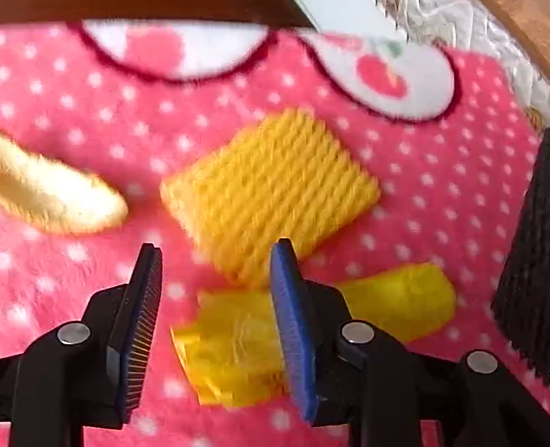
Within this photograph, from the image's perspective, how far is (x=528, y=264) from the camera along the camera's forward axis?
0.133m

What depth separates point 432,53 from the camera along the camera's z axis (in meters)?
0.261

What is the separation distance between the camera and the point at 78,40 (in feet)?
0.565

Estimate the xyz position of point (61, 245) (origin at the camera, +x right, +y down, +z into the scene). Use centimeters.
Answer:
(-7.4, 1.0, 13.6)

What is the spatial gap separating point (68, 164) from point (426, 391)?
0.145m

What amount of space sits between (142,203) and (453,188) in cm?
15.8

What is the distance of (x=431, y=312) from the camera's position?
0.148m

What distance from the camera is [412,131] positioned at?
225mm

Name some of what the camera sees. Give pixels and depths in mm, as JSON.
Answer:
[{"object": "crumpled yellow wrapper", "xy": [248, 345], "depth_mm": 125}, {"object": "pale peel", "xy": [42, 184], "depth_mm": 138}]

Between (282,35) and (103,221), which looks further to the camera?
(282,35)

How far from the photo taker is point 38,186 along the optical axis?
0.137 metres

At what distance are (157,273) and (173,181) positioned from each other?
53mm

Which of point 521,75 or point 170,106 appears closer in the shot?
point 170,106

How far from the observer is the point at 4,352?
0.112 m

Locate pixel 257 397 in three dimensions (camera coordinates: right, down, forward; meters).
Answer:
(-0.004, 0.055, 0.125)

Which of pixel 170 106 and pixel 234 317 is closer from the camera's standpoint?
pixel 234 317

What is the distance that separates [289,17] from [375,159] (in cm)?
109.4

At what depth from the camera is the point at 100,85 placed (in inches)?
6.74
